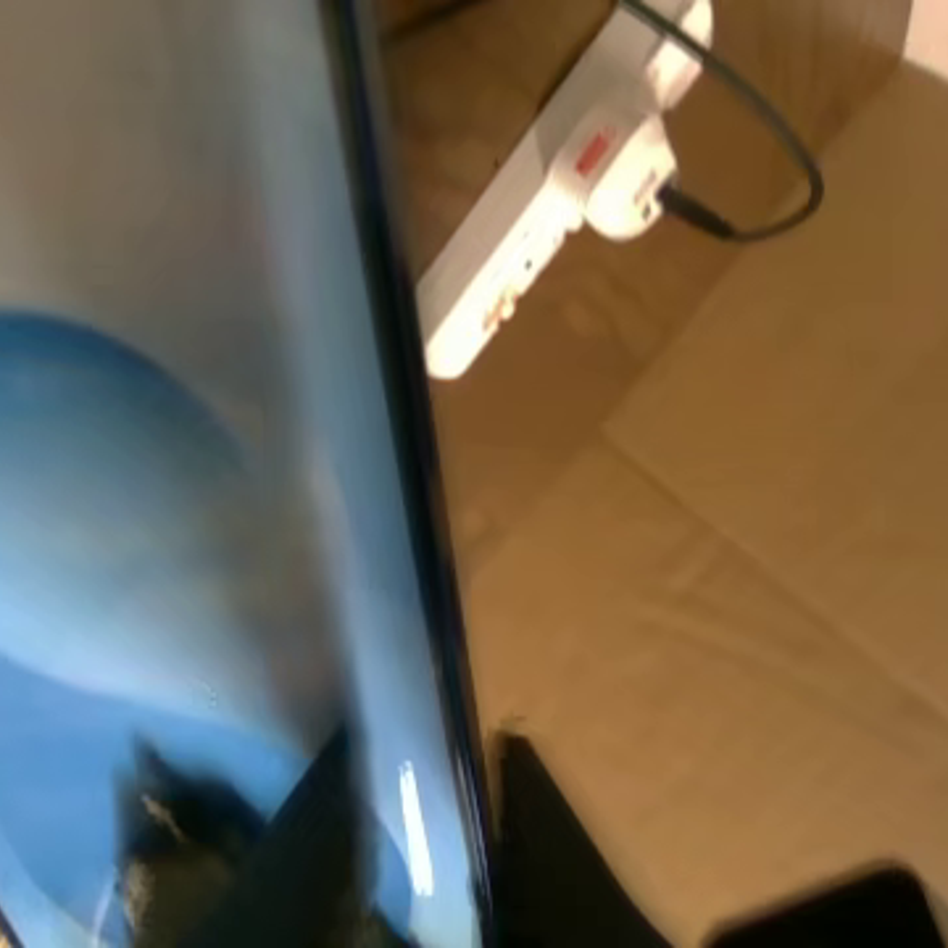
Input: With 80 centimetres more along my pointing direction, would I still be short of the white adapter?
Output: no
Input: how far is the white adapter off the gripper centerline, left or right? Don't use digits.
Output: right seven centimetres
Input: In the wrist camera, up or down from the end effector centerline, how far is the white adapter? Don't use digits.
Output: up three centimetres
